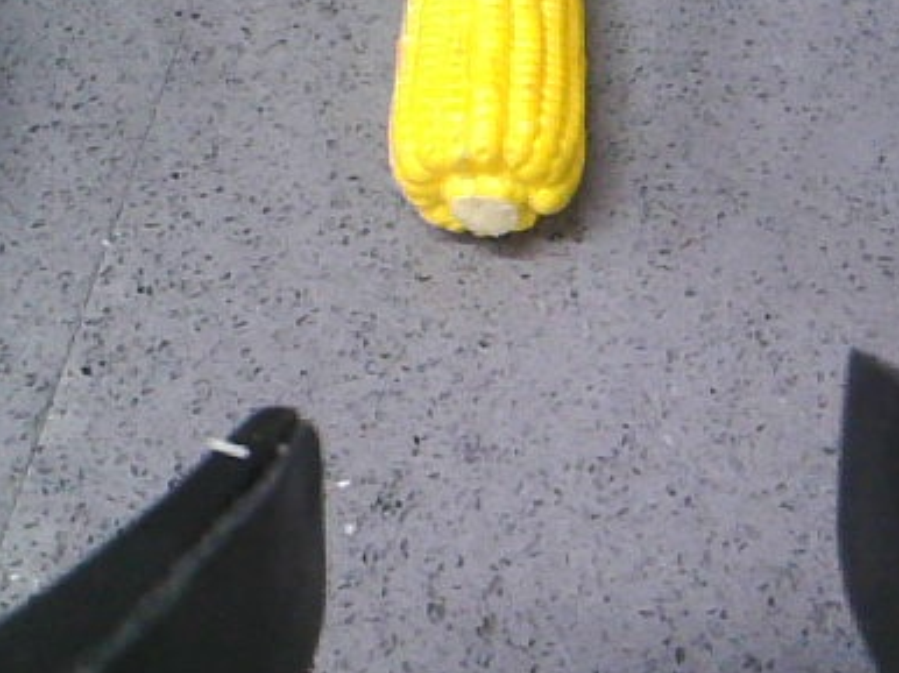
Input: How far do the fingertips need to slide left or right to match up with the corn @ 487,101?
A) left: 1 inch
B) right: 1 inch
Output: A)
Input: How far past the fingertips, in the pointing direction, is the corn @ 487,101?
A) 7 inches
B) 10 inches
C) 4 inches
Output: A)
